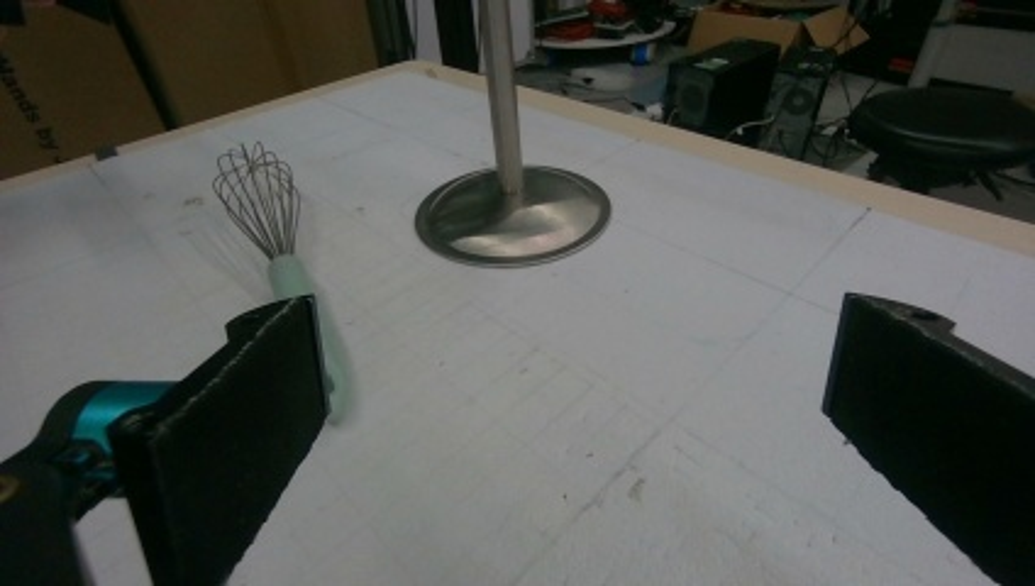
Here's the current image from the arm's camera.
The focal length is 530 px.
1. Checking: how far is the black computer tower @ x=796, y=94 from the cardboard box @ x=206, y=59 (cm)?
157.9 cm
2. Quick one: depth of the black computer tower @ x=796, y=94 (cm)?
152.5 cm
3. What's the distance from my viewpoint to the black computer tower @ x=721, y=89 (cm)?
145.1 cm
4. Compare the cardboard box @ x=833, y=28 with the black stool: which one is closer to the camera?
the black stool
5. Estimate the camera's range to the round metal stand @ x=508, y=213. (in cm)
39.2 cm
